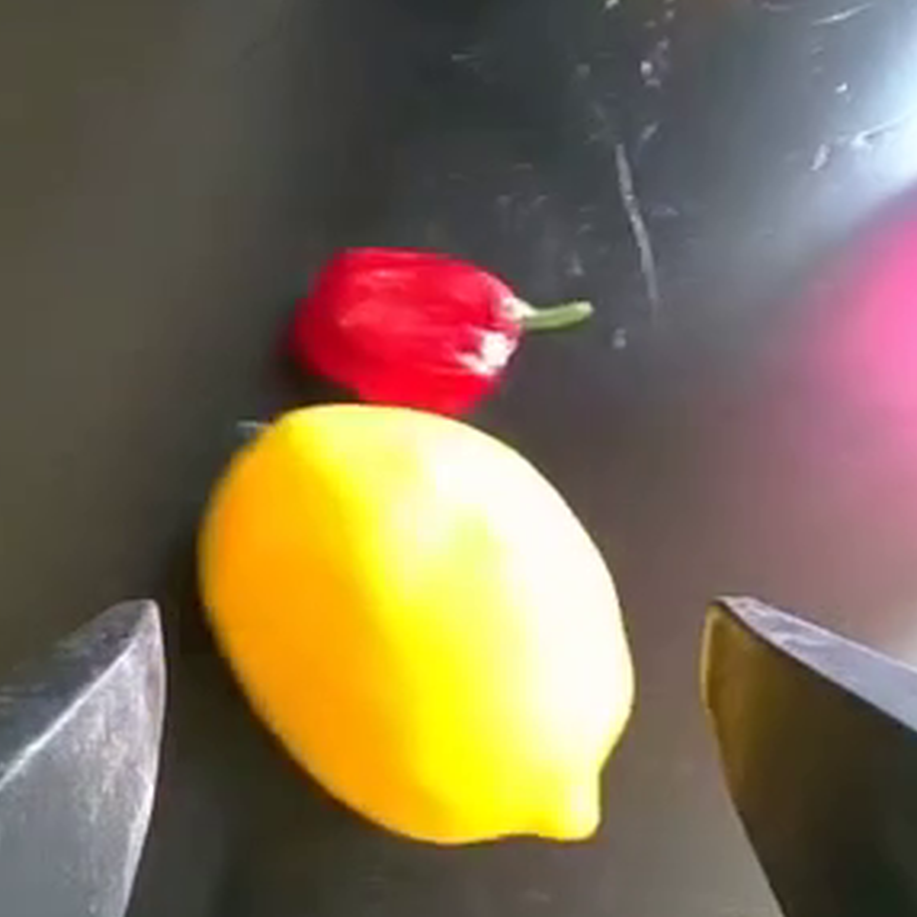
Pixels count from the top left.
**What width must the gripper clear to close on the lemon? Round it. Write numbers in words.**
six centimetres

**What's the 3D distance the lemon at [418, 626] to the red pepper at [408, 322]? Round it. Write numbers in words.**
six centimetres

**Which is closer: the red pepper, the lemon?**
the lemon

